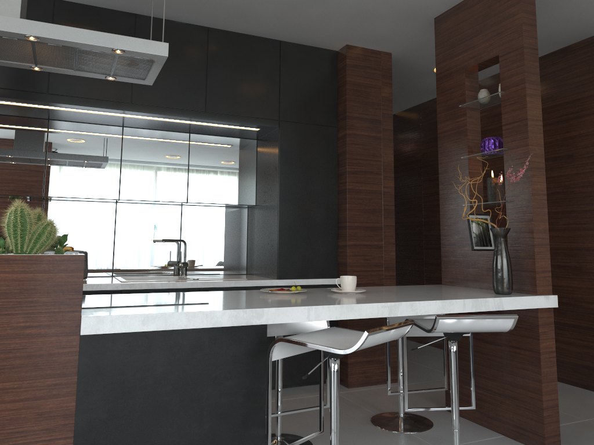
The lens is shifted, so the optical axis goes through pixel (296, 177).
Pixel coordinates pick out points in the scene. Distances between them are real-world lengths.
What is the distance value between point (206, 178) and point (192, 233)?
1.56ft

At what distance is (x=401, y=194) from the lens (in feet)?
19.1

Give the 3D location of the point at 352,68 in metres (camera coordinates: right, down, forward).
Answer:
(0.43, -0.84, 3.96)

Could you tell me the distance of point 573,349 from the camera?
3.76 m

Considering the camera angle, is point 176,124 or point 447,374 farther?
point 176,124

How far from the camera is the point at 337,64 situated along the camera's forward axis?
4075mm

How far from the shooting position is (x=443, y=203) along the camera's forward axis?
10.8 ft

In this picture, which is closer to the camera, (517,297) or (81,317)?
(81,317)

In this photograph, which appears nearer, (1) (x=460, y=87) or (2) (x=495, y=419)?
(2) (x=495, y=419)

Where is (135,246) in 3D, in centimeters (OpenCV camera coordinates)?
(-124, 53, 392)

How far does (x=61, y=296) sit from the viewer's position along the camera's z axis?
1.72 meters

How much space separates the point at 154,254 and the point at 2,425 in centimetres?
238

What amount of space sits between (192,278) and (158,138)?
111 cm

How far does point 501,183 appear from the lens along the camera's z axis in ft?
9.49

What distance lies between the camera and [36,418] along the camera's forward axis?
5.40ft

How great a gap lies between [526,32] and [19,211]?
2.60m

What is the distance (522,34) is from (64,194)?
310cm

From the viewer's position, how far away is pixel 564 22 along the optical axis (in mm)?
3561

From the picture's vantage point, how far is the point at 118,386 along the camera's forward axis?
1.91 m

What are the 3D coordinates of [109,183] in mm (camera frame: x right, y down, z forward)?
(-1360, 48, 3713)

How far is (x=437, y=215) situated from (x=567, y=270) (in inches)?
60.6

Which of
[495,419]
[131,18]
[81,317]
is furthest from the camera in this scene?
[131,18]

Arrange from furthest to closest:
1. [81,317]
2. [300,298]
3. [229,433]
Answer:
[300,298]
[229,433]
[81,317]
